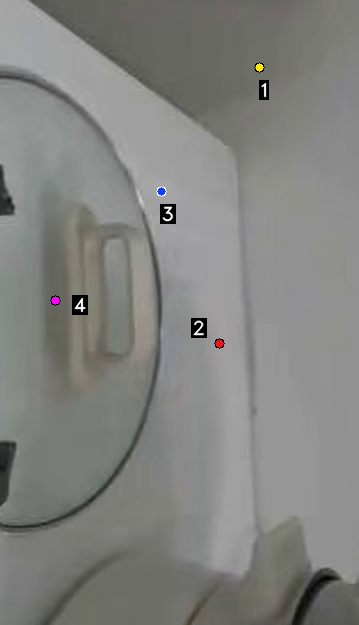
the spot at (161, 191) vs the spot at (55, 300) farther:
spot at (161, 191)
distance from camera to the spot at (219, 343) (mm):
617
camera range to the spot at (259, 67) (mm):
693
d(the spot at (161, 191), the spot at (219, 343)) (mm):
187
